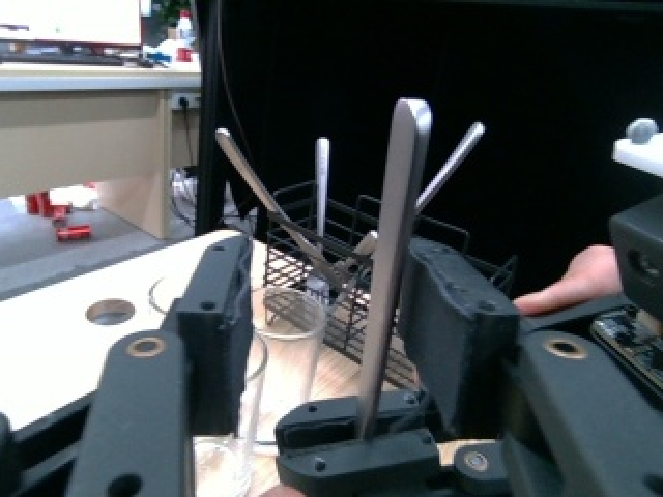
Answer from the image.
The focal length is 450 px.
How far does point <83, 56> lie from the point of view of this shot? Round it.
171 cm
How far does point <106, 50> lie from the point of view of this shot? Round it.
179 cm
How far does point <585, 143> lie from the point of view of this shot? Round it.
100 cm
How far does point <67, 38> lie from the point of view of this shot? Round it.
168 cm
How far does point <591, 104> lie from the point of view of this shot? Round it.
97 cm
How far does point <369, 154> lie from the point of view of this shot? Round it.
131 cm
